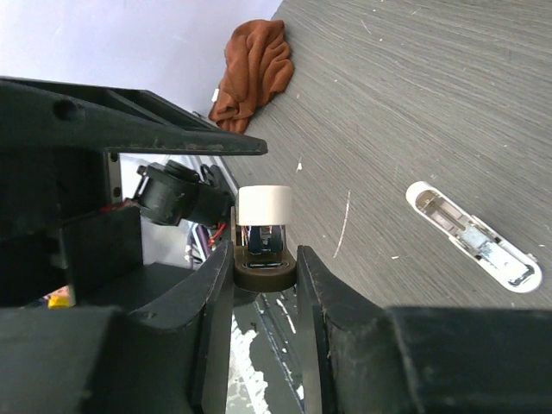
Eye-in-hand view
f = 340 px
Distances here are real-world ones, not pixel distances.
1. What's the spatial distance between pixel 514,62 and pixel 278,116? Tell me briefly.
About 0.311 metres.
2. So how far away from us is pixel 235,189 in this picture? Answer in a sentence.
I'd estimate 0.560 metres.
3. Compare the depth of pixel 178,197 and pixel 509,136. Which is farther? Answer in a sentence.
It would be pixel 178,197.
4. Is pixel 70,185 less than 0.4 metres from the camera?
Yep
